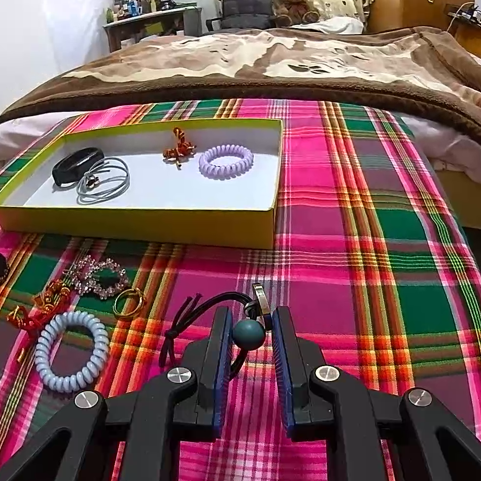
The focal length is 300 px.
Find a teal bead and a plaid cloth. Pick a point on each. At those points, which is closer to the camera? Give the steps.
Teal bead: at (247, 332), depth ≈ 10.8 cm
Plaid cloth: at (373, 268), depth ≈ 19.1 cm
Compare the depths: 10.8 < 19.1
Closer: teal bead
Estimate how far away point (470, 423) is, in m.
0.108
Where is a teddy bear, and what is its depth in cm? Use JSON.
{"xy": [293, 8], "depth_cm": 190.3}
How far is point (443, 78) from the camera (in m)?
0.892
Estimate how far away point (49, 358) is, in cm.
14.8
